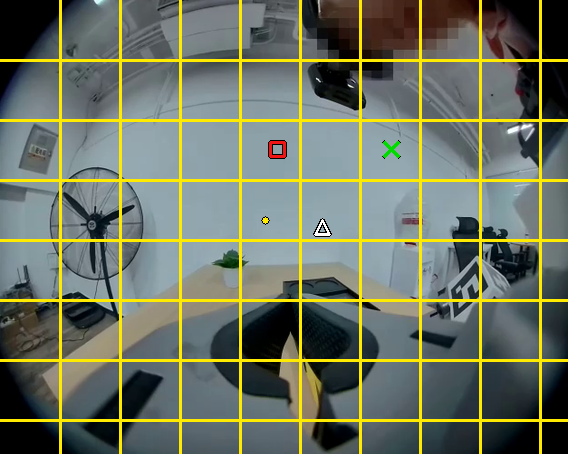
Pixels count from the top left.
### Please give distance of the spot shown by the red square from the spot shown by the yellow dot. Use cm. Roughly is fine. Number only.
53

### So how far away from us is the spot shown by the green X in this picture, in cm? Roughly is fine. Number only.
107

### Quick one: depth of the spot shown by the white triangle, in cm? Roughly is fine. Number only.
97

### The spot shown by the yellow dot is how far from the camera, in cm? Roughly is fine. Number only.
92

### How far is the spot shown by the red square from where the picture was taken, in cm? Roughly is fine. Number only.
93

